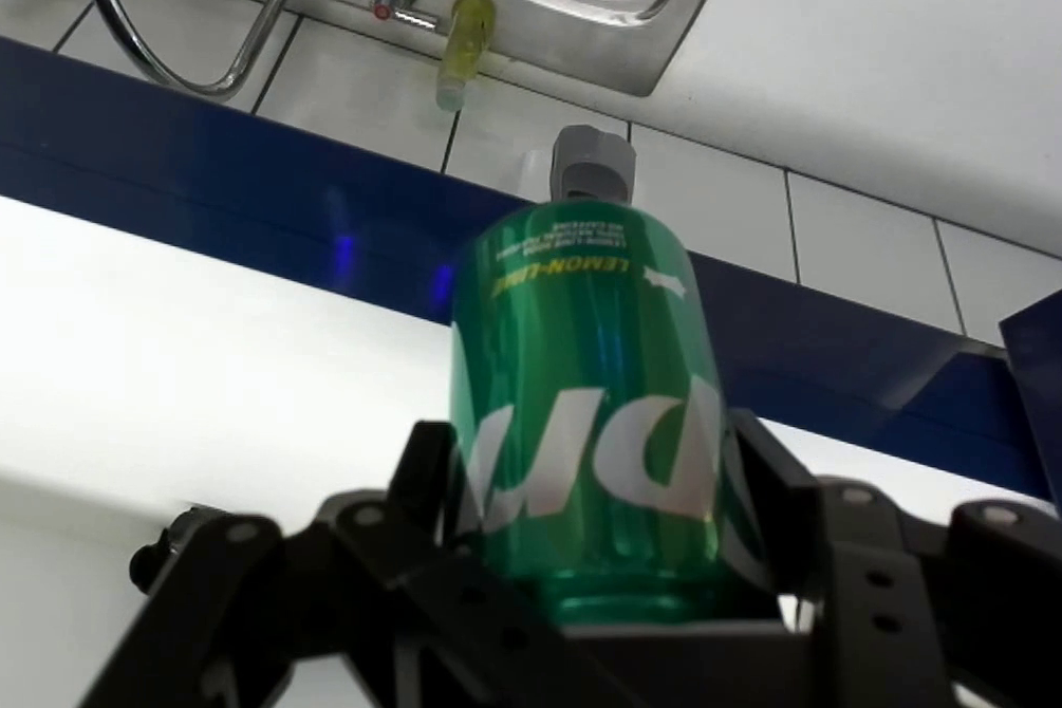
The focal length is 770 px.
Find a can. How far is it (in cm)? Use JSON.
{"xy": [589, 338], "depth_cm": 14.3}
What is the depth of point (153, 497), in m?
0.433
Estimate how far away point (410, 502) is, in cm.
13.3
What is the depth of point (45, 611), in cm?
46.9
